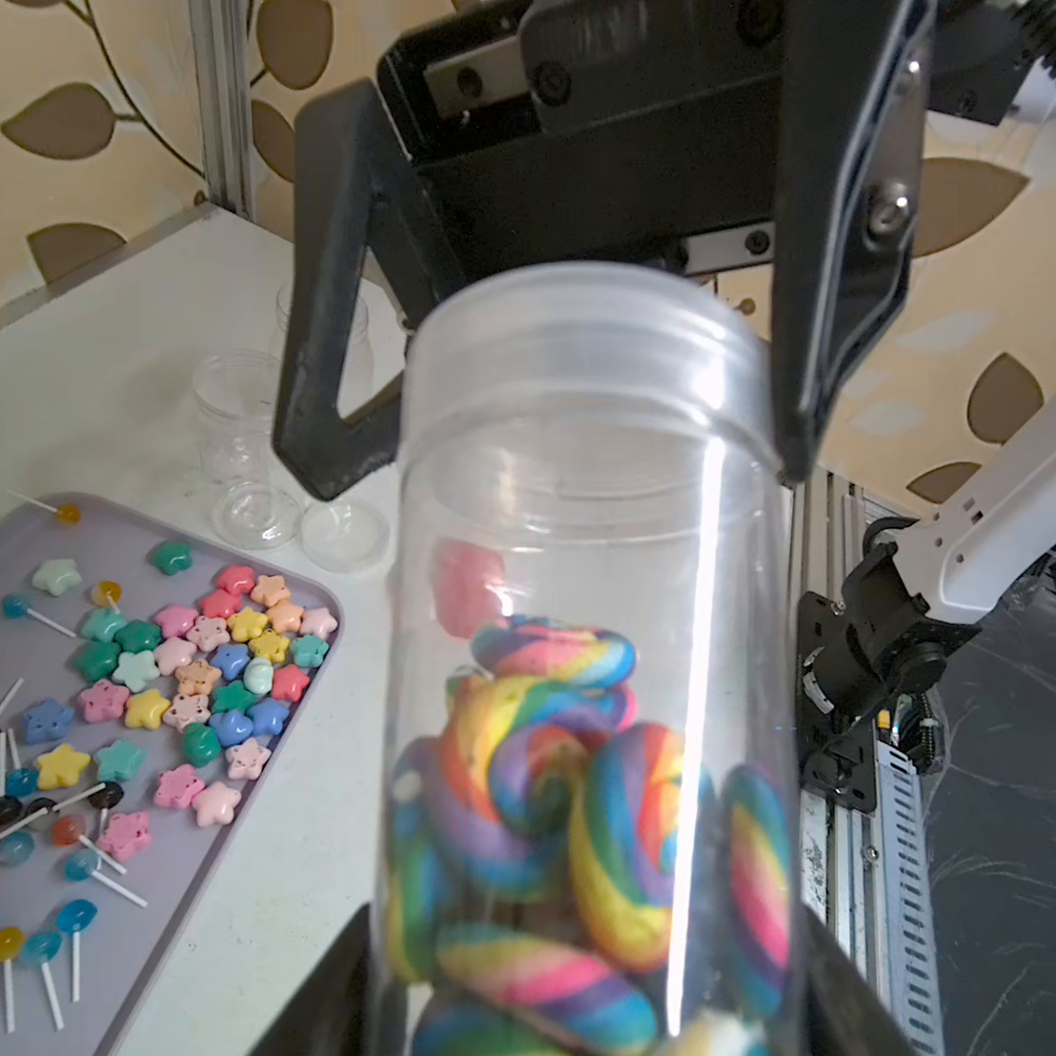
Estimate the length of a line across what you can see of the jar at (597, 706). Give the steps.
Actual size ≈ 5.3 cm
Opposite edges: (387, 706), (790, 706)
Apparent size = 790 - 387 = 403 px
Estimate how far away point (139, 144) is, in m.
0.62
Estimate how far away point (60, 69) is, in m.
0.52
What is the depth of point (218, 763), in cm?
37.6
